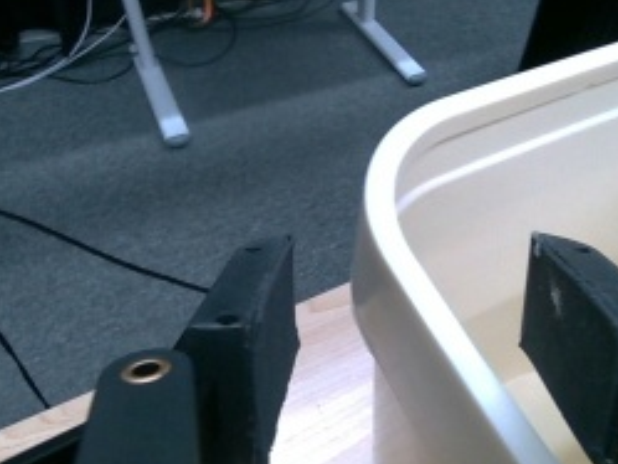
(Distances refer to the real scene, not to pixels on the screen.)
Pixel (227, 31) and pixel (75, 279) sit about 1033 mm from each other.
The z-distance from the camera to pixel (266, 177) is 1416 mm.
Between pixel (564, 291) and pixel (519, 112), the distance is 73 mm.
